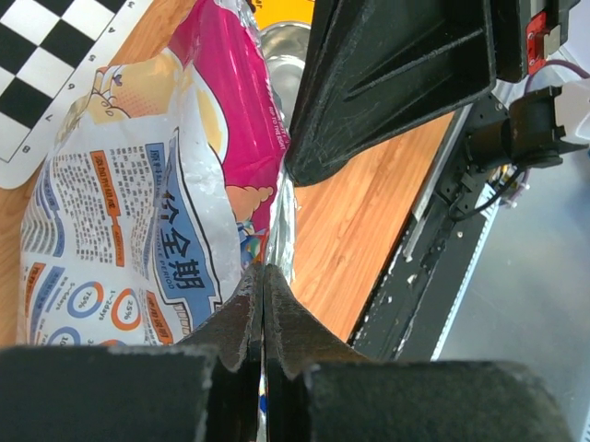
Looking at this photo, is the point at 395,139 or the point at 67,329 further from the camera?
the point at 395,139

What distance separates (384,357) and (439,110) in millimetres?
418

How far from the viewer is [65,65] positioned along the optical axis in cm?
36.9

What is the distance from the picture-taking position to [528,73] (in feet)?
0.471

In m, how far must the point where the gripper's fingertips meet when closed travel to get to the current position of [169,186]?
0.061

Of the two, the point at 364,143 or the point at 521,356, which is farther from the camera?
the point at 521,356

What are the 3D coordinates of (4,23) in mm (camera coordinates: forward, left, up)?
(348, 268, 183)

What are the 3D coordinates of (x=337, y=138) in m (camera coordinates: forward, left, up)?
(0.148, -0.015, 0.030)

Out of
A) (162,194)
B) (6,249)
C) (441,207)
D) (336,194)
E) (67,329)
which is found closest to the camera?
(162,194)

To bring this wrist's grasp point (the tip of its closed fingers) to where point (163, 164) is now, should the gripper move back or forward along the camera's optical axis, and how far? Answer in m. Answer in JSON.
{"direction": "forward", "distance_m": 0.044}

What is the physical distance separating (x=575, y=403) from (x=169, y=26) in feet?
2.678

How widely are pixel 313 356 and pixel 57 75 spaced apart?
0.407 metres

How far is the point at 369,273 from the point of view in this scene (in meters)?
0.510

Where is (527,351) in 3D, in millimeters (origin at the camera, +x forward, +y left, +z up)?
(629, -355, -200)

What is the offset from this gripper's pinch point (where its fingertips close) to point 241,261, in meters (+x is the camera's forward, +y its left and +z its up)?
(0.026, 0.012, 0.001)

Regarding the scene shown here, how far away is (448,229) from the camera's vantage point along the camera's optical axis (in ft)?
1.879

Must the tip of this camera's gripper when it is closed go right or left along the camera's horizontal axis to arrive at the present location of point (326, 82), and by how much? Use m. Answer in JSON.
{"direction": "right", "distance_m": 0.022}

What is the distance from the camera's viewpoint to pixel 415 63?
14.2 cm

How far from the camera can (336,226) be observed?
19.48 inches

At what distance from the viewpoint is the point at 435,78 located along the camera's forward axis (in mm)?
154

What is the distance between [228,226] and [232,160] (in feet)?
0.094

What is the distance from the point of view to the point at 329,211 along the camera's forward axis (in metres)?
0.492

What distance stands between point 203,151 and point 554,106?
0.468 m

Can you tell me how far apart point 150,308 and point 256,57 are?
0.457 ft

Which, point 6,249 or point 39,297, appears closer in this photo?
point 39,297

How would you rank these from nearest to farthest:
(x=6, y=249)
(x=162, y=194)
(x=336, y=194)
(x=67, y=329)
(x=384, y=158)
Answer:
1. (x=162, y=194)
2. (x=67, y=329)
3. (x=6, y=249)
4. (x=336, y=194)
5. (x=384, y=158)

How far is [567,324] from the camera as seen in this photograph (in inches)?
26.67
